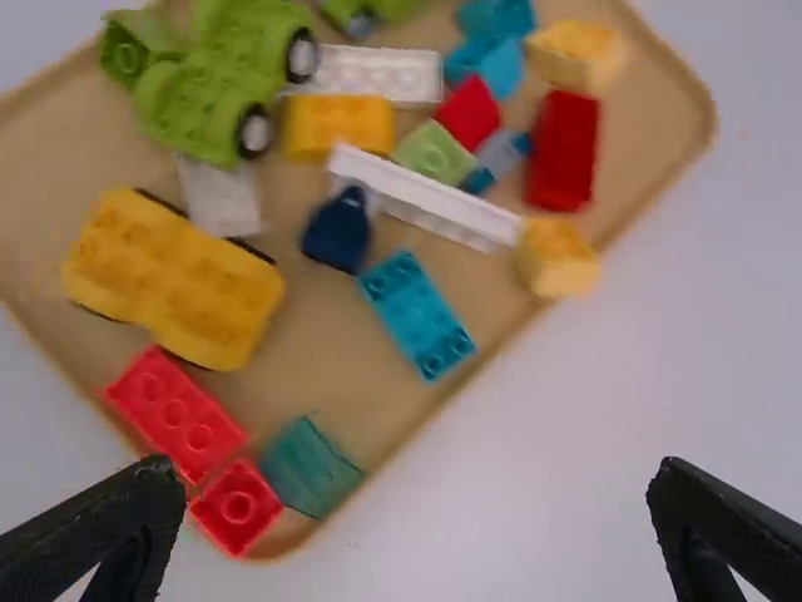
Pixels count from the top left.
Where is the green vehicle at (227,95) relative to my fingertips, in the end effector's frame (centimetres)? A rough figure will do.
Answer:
9 cm left / 6 cm up / 18 cm forward
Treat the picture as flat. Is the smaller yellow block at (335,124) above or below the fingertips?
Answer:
above
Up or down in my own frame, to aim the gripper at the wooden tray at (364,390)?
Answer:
down
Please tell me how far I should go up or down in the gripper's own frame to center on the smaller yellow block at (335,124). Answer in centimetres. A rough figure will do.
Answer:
5 cm up
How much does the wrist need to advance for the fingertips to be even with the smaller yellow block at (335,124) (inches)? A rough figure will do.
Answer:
~8 in
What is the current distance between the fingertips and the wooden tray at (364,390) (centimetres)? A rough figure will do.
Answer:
~16 cm
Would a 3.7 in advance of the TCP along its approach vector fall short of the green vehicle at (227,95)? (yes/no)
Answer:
yes
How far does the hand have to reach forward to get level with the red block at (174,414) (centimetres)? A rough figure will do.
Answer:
~11 cm
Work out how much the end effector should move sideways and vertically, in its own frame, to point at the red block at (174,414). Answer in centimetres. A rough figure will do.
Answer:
11 cm left / 7 cm down
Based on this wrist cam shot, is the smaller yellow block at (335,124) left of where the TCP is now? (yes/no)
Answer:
yes
